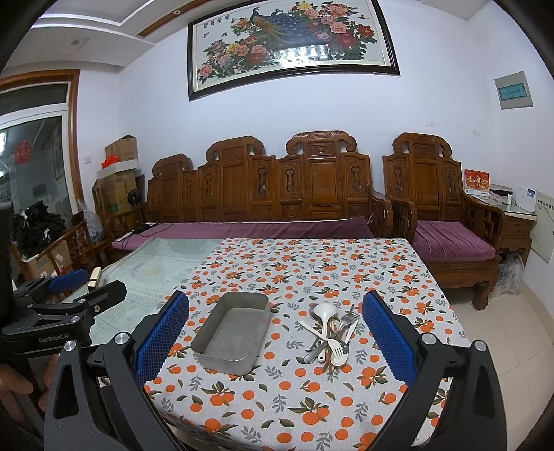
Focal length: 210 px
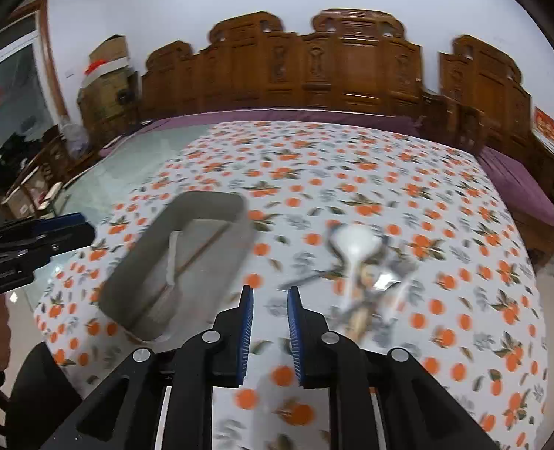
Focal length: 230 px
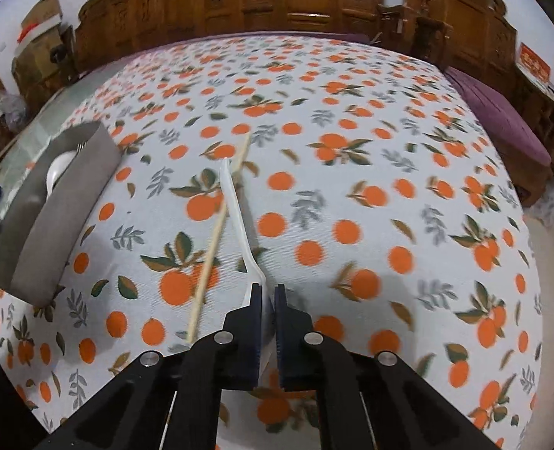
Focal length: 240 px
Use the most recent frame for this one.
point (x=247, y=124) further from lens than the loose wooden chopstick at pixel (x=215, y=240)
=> yes
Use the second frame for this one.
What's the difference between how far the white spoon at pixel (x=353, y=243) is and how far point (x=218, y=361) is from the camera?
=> The additional distance from the camera to the white spoon at pixel (x=353, y=243), beyond point (x=218, y=361), is 0.6 feet.
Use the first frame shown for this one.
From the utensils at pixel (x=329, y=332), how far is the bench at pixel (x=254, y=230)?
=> The distance from the utensils at pixel (x=329, y=332) to the bench at pixel (x=254, y=230) is 3.5 feet.
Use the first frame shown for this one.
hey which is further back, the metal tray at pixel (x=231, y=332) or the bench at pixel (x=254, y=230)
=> Of the metal tray at pixel (x=231, y=332) and the bench at pixel (x=254, y=230), the more remote from the camera is the bench.
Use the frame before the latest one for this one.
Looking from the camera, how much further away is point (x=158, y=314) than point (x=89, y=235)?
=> The depth offset of point (x=158, y=314) relative to point (x=89, y=235) is 0.3 feet.
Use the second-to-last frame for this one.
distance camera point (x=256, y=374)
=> The camera sees point (x=256, y=374) at a depth of 0.6 feet.
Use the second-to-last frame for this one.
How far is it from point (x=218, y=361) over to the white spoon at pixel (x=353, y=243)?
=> The Euclidean distance from point (x=218, y=361) to the white spoon at pixel (x=353, y=243) measures 0.7 feet.
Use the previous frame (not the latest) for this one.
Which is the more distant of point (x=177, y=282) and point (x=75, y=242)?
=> Of point (x=177, y=282) and point (x=75, y=242), the more remote from the camera is point (x=177, y=282).
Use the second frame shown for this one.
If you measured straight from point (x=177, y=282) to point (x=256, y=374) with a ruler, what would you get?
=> A string stretched from point (x=177, y=282) to point (x=256, y=374) would measure 0.5 feet.
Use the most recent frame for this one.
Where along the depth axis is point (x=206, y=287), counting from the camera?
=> Point (x=206, y=287) lies at roughly 0.5 feet from the camera.
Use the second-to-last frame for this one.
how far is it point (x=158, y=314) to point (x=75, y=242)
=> A straight line from point (x=158, y=314) to point (x=75, y=242) would be 0.5 feet long.
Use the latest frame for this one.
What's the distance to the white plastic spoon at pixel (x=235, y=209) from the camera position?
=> The distance between the lens and the white plastic spoon at pixel (x=235, y=209) is 0.6 feet.
